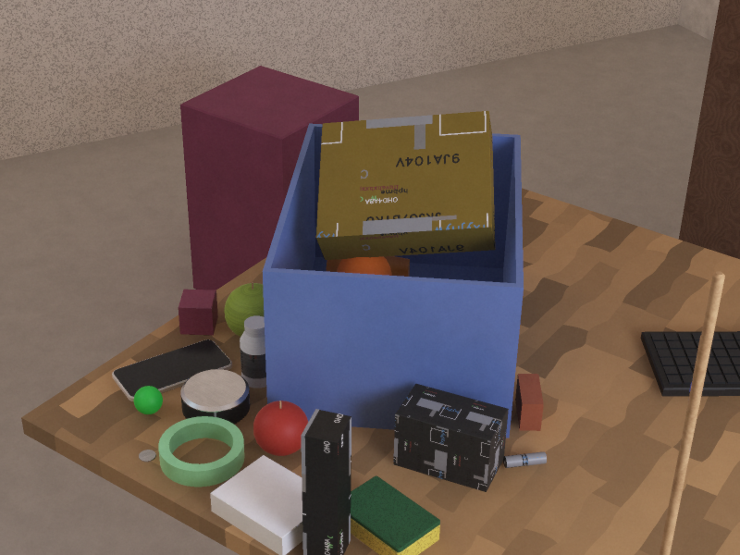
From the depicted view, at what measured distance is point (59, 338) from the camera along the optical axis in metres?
3.201

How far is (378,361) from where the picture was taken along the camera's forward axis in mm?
1483

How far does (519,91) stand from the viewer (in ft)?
15.004

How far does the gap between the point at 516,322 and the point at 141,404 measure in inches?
18.72

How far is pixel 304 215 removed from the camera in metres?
1.717

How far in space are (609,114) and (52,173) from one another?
193.6 centimetres

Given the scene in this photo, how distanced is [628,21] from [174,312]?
2.600 m

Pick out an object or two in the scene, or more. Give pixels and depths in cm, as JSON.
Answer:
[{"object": "sponge", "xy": [390, 520], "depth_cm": 135.9}, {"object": "phone", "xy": [171, 368], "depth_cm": 162.3}]

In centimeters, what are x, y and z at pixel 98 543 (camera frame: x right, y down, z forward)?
(-56.5, 55.3, 258.0)

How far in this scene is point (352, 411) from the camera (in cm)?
152.8

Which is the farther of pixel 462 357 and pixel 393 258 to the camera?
pixel 393 258

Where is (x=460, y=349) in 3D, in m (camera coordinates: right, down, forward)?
(0.106, 0.085, 1.463)

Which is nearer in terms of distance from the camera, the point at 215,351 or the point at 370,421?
the point at 370,421

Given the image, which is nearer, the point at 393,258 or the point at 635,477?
the point at 635,477

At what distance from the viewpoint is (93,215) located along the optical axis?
3.741 meters

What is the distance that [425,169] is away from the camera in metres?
1.577

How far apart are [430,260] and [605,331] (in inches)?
11.44

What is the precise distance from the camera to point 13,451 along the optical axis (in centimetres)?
282.1
